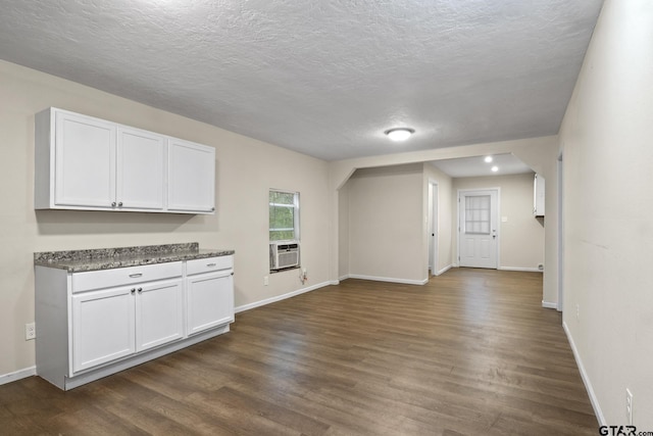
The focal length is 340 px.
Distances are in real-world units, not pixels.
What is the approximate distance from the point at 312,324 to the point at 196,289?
1.41 m

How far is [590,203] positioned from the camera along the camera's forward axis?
2225mm

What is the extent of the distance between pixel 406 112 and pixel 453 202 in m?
6.02

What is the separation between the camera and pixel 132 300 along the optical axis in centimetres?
277

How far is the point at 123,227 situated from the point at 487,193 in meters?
8.16

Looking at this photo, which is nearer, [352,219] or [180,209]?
[180,209]

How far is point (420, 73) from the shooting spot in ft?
9.00

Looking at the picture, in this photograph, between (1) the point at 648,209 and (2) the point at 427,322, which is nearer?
(1) the point at 648,209

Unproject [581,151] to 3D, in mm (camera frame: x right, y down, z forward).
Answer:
(1961, -511, 2607)

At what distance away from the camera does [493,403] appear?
7.29 ft

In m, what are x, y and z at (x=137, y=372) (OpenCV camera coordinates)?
(-1.53, 1.25, 2.74)

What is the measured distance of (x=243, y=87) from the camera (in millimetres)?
3041

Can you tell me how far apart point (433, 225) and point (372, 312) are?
3878 millimetres

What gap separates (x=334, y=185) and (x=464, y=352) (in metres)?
4.03

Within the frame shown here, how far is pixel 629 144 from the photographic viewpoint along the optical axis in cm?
147

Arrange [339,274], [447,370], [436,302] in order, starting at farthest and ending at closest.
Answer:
[339,274]
[436,302]
[447,370]

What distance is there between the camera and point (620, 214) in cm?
157

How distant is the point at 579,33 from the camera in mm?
2184

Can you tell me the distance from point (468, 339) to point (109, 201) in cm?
361

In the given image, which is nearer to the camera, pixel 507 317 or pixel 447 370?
pixel 447 370

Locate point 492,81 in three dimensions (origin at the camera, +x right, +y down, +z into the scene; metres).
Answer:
(1.42, -1.17, 2.89)

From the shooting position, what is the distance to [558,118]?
3.92 m

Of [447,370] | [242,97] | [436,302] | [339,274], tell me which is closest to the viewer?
[447,370]
